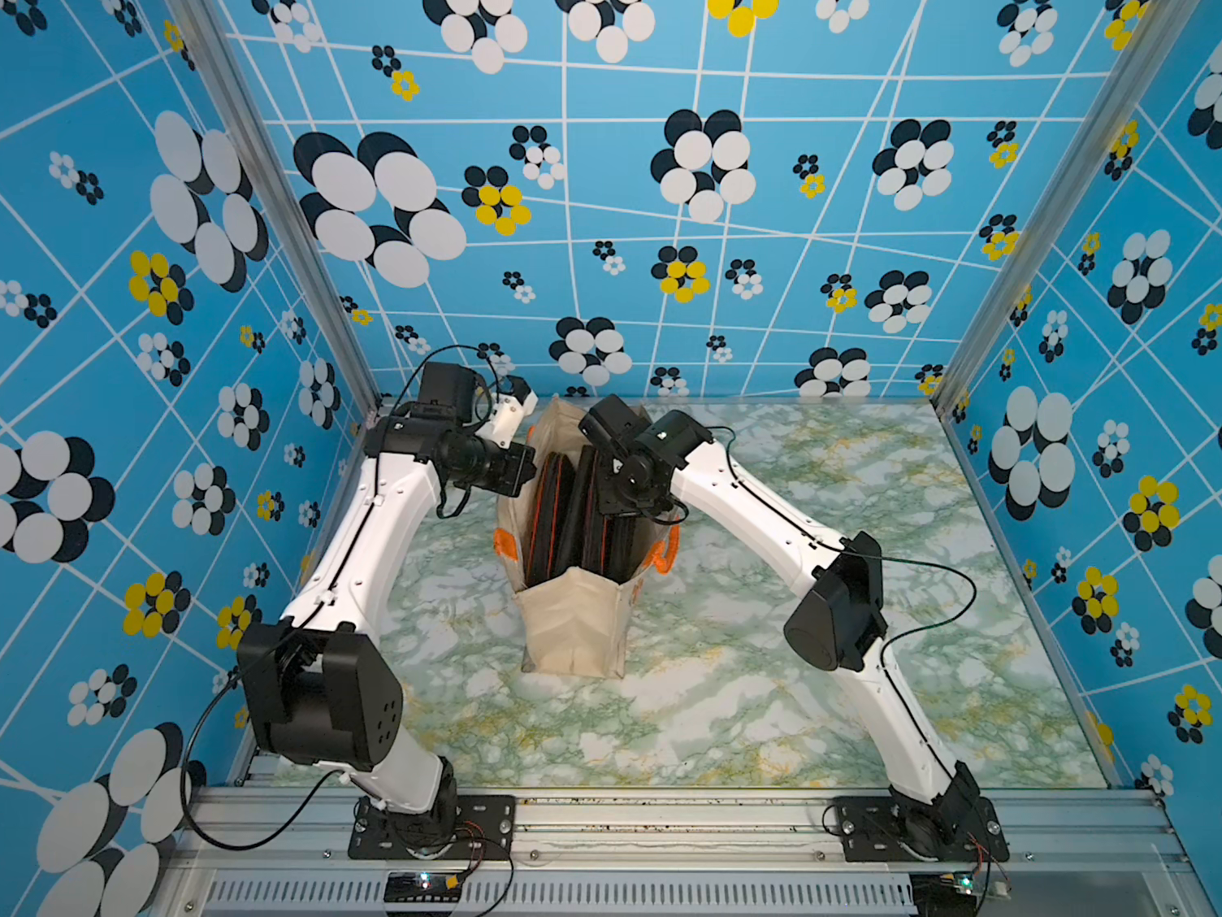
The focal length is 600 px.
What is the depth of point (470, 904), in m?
0.709
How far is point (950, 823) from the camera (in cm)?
63.7
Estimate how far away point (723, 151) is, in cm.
88.9
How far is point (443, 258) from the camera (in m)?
1.031
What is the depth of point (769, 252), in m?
1.014
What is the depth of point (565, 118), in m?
0.859
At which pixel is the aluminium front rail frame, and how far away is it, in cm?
(283, 851), 73.7 cm
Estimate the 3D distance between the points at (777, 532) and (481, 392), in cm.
36.0
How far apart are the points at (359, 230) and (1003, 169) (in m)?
1.008
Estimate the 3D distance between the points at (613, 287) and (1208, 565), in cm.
90.3
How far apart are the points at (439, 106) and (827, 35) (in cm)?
53.1
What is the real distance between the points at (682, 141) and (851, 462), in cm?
64.0
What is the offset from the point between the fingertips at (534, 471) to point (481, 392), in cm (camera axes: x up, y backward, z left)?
9.5, 15.1, 3.9
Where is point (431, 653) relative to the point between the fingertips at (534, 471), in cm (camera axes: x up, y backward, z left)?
-27.6, -6.5, 16.4
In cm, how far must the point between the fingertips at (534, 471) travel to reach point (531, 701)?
33.0
